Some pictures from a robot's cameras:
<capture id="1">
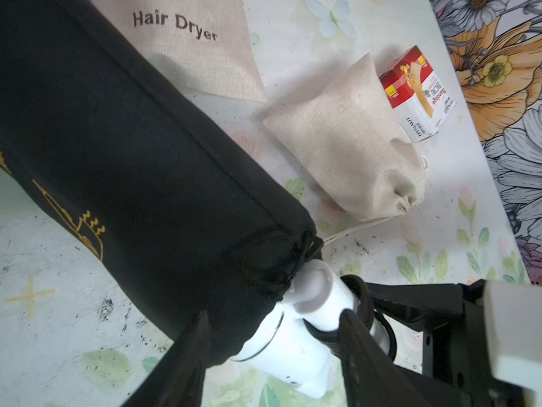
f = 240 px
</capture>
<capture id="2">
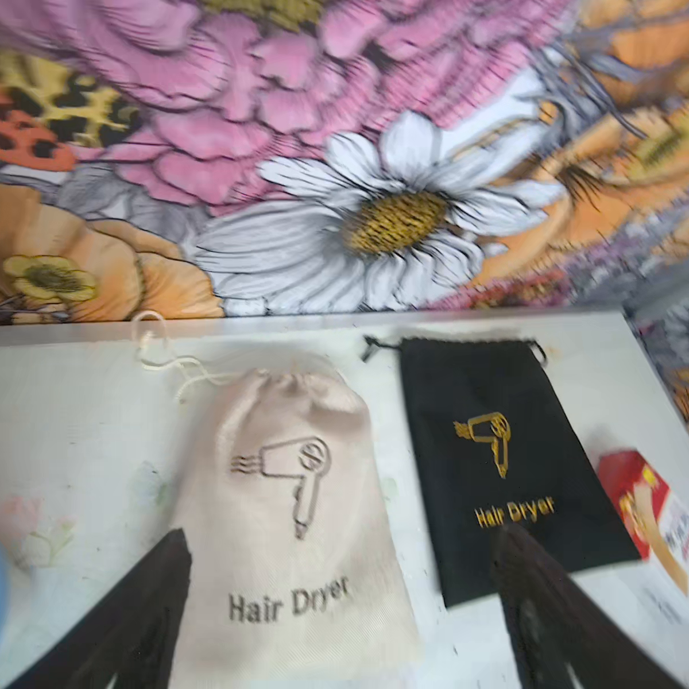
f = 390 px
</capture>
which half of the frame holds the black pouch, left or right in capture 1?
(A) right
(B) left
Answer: (B) left
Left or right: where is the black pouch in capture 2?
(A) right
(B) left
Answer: (A) right
